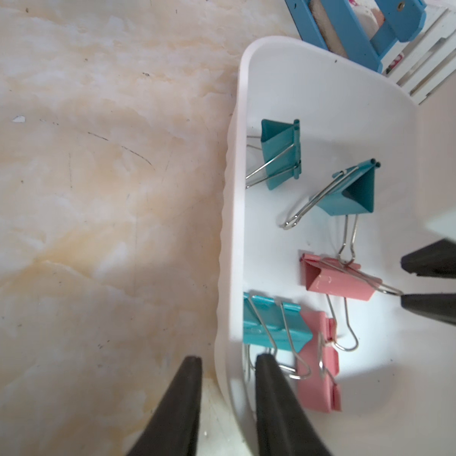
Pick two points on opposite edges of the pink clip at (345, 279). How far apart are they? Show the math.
Actual size ≈ 4.7 cm
Opposite edges: (304, 271), (371, 285)
Apparent size = √((371 - 304)² + (285 - 271)²) = 68 px
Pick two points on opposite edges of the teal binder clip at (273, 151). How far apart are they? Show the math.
Actual size ≈ 5.1 cm
Opposite edges: (273, 121), (273, 188)
Apparent size = 188 - 121 = 67 px
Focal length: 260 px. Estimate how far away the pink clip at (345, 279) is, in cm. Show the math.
Depth = focal length · actual size / apparent size = 260 · 4.7 / 68 = 18.0 cm
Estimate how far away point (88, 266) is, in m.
0.149
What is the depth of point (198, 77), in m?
0.235
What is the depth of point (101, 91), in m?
0.197
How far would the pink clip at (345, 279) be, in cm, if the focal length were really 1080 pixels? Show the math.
Depth = focal length · actual size / apparent size = 1080 · 4.7 / 68 = 74.6 cm
